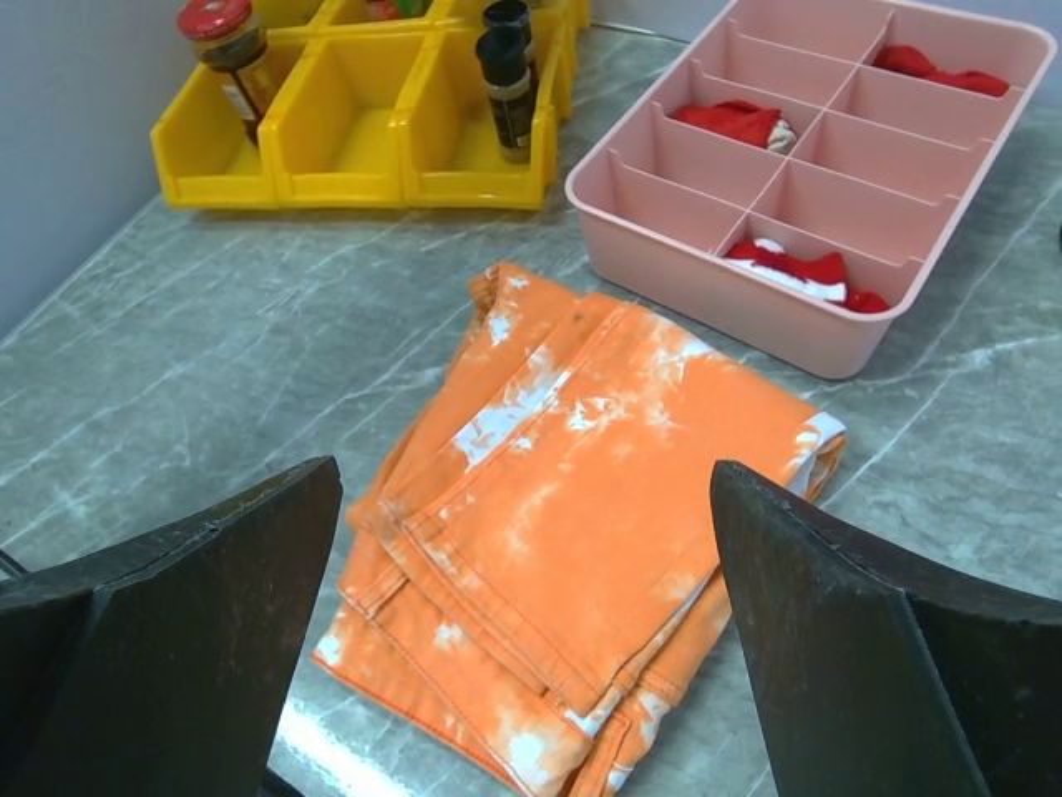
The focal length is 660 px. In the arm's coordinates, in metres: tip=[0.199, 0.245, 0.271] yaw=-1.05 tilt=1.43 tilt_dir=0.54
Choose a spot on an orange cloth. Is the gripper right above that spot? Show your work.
Orange cloth: pixel (533, 590)
Going straight down, the gripper lands at: (612, 655)
Error right in the picture: about -0.043 m
Error up in the picture: about 0.037 m
Picture right, in the arm's axes = (cos(yaw), sin(yaw)) = (cos(-1.05), sin(-1.05)) = (0.498, -0.867)
Picture up, in the arm's axes = (-sin(yaw), cos(yaw)) = (0.867, 0.498)
Move = error right * picture right + error up * picture up = -0.043 * (0.498, -0.867) + 0.037 * (0.867, 0.498) = (0.011, 0.056) m
New position = tip + move = (0.199, 0.245) + (0.011, 0.056) = (0.210, 0.301) m
Length of the move = sqrt(0.011^2 + 0.056^2) = 0.057 m
Lined up (within 0.02 m)? 0.057 >= 0.02, so no
